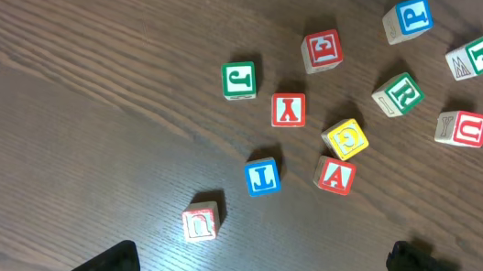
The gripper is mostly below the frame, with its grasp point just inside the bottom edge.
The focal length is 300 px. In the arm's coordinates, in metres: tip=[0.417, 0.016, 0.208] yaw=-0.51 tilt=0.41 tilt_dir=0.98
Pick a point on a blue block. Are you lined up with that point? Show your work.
Blue block: at (262, 177)
Spot straight below the gripper: (253, 180)
Offset right in the picture ≈ 0.007 m
Offset up in the picture ≈ 0.003 m
Picture right, in the arm's axes = (cos(yaw), sin(yaw)) = (cos(-0.51), sin(-0.51)) = (0.873, -0.488)
Picture up, in the arm's axes = (-sin(yaw), cos(yaw)) = (0.488, 0.873)
Move = offset right * picture right + offset up * picture up = 0.007 * (0.873, -0.488) + 0.003 * (0.488, 0.873) = (0.008, -0.001) m
New position = tip + move = (0.417, 0.016) + (0.008, -0.001) = (0.425, 0.015) m
Distance to move = sqrt(0.008^2 + (-0.001)^2) = 0.008 m
Lined up (within 0.02 m)? 0.008 < 0.02, so yes
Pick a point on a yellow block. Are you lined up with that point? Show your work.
Yellow block: at (347, 139)
Spot straight below the gripper: (253, 180)
Offset right in the picture ≈ 0.087 m
Offset up in the picture ≈ 0.039 m
Picture right, in the arm's axes = (cos(yaw), sin(yaw)) = (cos(-0.51), sin(-0.51)) = (0.873, -0.488)
Picture up, in the arm's axes = (-sin(yaw), cos(yaw)) = (0.488, 0.873)
Move = offset right * picture right + offset up * picture up = 0.087 * (0.873, -0.488) + 0.039 * (0.488, 0.873) = (0.095, -0.008) m
New position = tip + move = (0.417, 0.016) + (0.095, -0.008) = (0.512, 0.008) m
Distance to move = sqrt(0.095^2 + (-0.008)^2) = 0.095 m
Lined up (within 0.02 m)? 0.095 >= 0.02, so no
